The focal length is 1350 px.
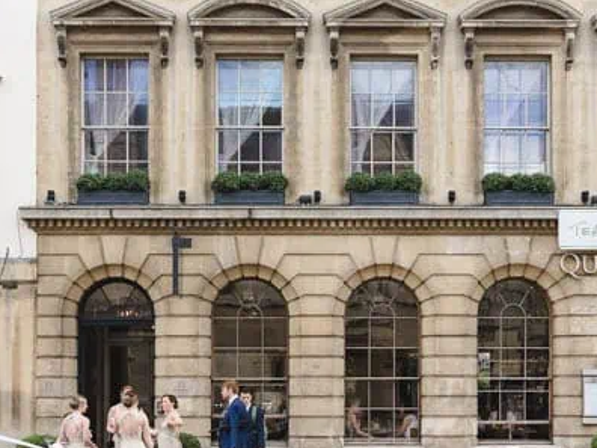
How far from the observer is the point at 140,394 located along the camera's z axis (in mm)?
24171

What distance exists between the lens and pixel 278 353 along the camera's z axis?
2367 centimetres

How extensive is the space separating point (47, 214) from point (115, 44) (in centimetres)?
313

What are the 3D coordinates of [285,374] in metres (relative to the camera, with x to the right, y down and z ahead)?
(-0.21, 2.59, 23.61)

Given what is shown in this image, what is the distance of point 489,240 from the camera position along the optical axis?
912 inches

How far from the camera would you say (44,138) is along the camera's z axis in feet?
76.9

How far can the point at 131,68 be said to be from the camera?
23.5 metres

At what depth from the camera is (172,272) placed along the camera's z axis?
912 inches

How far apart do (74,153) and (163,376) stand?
4.12m

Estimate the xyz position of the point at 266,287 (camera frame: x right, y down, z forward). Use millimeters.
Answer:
(-556, 1091, 23653)

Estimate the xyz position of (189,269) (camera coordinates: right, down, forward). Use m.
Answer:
(-1.86, 0.76, 23.25)

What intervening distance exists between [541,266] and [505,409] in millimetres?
2602

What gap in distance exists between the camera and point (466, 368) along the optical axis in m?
23.3

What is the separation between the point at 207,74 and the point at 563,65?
6.17 meters

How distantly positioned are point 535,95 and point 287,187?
4640 mm

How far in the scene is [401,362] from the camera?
2363 cm

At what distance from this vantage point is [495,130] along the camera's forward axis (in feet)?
76.9

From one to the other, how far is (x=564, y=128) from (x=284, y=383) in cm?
656
